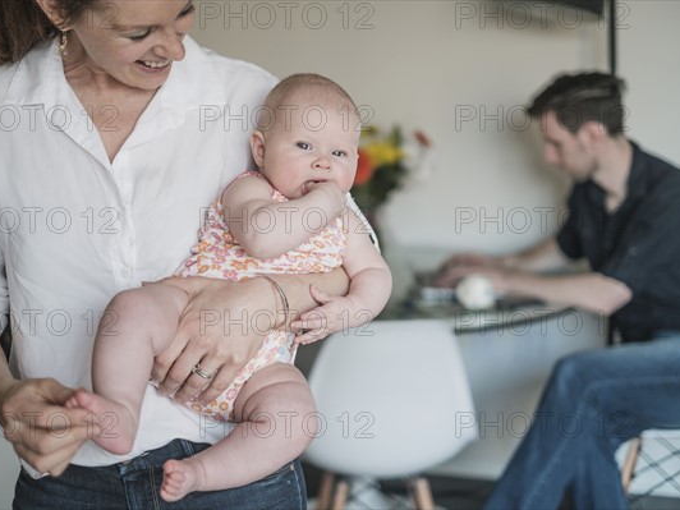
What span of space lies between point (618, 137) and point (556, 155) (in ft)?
0.68

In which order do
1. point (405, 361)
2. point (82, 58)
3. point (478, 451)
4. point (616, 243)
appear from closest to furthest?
point (82, 58), point (405, 361), point (616, 243), point (478, 451)

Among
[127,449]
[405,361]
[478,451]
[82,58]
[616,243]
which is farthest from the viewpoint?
[478,451]

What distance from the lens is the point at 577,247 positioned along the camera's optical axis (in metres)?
3.22

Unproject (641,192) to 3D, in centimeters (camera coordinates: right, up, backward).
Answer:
(95, 20, -286)

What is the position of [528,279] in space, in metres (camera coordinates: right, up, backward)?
(0.60, -0.08, -2.88)

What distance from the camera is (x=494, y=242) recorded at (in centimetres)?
346

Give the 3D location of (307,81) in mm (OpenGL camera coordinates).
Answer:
(-48, 257, -1327)

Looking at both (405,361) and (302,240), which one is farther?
(405,361)

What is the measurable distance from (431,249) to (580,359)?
981 mm

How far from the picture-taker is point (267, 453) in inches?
45.6

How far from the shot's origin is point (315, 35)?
3505 mm

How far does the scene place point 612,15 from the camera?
307 centimetres

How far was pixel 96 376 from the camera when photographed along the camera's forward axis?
3.60ft

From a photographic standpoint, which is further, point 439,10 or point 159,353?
point 439,10

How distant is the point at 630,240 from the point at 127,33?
2.05 meters

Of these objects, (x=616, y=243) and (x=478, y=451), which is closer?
(x=616, y=243)

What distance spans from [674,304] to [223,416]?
1.99m

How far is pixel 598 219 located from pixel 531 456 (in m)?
0.88

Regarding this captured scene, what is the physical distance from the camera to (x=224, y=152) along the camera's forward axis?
126 cm

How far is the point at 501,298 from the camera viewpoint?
2871mm

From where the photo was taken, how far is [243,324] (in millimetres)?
1145

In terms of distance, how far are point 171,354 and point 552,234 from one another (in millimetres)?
2457
